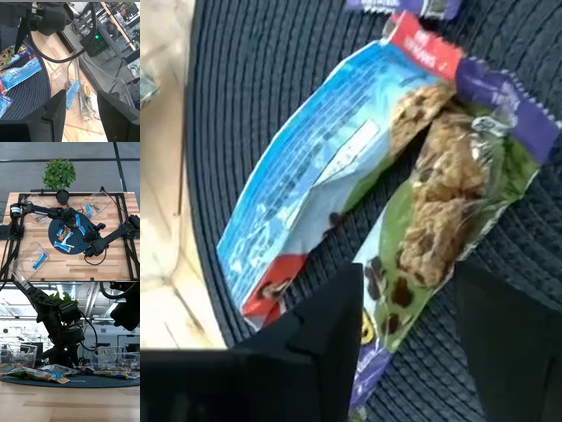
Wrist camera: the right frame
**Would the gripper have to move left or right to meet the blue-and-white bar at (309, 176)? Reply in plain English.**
Relative to my fingers, the blue-and-white bar at (309, 176) is on my left.

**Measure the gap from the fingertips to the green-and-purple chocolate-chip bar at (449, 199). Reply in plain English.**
The gap from the gripper tips to the green-and-purple chocolate-chip bar at (449, 199) is around 2.6 centimeters.

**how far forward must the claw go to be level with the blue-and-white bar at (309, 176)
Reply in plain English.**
Along the tool axis, the blue-and-white bar at (309, 176) sits beyond the tool tip by 2.3 centimeters.

